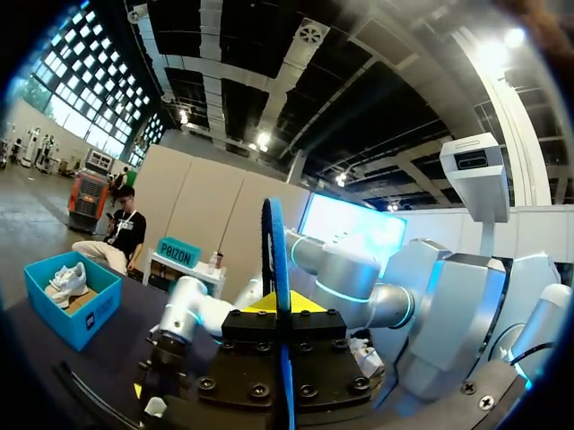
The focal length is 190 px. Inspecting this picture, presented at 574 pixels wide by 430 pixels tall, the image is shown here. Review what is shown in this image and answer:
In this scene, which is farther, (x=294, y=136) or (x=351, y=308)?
(x=294, y=136)

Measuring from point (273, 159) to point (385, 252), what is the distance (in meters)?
6.532

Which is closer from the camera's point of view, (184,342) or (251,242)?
(184,342)

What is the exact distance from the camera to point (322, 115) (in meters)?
4.678

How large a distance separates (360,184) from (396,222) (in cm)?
610.8

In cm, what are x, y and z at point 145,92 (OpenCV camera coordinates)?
(-523.3, -476.5, 440.9)

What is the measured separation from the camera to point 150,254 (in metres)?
1.433

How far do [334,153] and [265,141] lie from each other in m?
2.532

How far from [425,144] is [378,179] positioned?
8.996 feet

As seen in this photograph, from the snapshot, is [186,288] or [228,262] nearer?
[186,288]

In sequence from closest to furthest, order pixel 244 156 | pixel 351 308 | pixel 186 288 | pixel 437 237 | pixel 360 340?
pixel 351 308 → pixel 186 288 → pixel 360 340 → pixel 437 237 → pixel 244 156

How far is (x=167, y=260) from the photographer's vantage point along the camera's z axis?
4.860ft

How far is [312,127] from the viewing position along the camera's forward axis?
5292 millimetres

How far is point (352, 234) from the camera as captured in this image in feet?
5.955

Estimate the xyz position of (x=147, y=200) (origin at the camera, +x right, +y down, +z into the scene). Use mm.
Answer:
(-1845, -259, 2046)

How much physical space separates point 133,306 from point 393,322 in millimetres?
975

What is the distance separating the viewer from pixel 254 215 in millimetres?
2207

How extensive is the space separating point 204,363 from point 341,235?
5.426ft

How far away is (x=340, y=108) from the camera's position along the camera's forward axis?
167.15 inches

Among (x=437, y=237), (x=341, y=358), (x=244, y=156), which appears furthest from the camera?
(x=244, y=156)

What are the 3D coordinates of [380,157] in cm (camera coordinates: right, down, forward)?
(312.3, -204.1, 541.1)

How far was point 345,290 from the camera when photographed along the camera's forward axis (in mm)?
321

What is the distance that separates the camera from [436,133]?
3419mm
